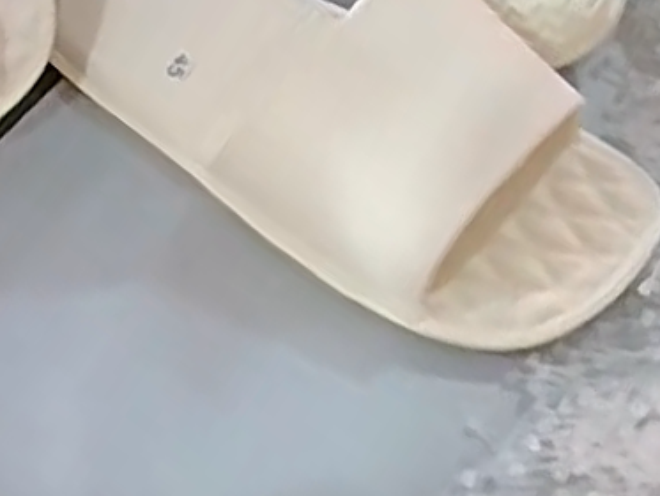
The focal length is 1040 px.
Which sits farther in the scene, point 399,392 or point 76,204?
point 76,204

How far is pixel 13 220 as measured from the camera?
373 millimetres

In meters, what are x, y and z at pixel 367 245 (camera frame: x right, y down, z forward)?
(0.012, -0.001, 0.333)

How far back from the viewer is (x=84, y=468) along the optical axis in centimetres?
32.2

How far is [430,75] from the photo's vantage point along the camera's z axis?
1.077 ft

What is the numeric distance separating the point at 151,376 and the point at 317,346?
5.4 centimetres

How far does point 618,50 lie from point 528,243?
0.10 m

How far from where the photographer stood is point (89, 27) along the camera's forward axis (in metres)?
0.40

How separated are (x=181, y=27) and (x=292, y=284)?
114mm

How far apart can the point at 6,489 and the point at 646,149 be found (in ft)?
0.80

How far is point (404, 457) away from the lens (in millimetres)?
319

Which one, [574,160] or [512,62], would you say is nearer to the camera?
[512,62]

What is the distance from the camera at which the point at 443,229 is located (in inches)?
12.72

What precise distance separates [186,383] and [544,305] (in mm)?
117

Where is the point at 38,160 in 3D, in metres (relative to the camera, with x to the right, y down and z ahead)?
(-0.108, -0.032, 0.386)

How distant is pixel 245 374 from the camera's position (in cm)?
33.7

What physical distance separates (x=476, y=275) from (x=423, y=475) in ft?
0.22

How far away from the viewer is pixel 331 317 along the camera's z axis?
1.131 ft

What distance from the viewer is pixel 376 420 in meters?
0.33

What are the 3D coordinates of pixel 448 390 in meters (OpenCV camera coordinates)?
(0.038, 0.045, 0.330)
